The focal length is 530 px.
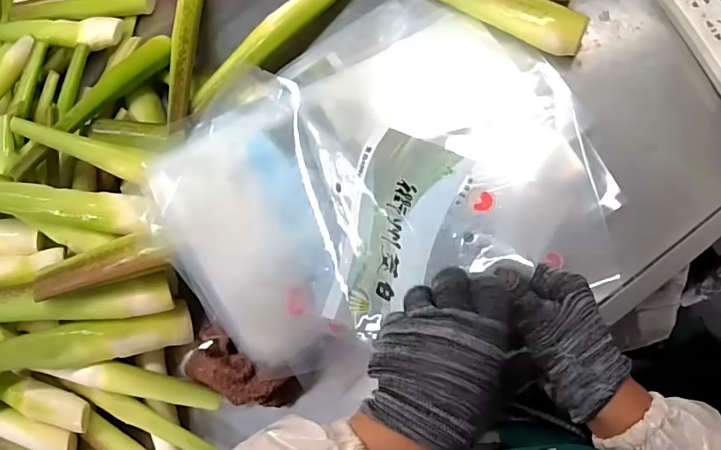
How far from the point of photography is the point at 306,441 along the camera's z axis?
0.942ft

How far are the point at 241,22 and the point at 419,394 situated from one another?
487 millimetres

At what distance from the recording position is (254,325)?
45.7 cm

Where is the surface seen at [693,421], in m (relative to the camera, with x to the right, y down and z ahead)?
(0.208, 0.129, 0.270)

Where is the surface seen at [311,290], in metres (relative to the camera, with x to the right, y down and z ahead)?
(-0.044, 0.057, 0.460)

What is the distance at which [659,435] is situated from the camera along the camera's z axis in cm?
26.9

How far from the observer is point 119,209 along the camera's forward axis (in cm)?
46.1

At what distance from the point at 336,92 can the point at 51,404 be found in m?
0.442

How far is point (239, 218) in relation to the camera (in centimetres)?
46.0

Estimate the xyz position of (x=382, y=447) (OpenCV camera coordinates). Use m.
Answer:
(0.008, 0.125, 0.279)

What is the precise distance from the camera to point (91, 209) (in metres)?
0.467

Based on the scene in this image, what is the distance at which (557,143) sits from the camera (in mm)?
453

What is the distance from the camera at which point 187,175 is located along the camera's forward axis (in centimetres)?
45.8

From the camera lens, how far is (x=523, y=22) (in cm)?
46.6

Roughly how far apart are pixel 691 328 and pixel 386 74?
1.095 m
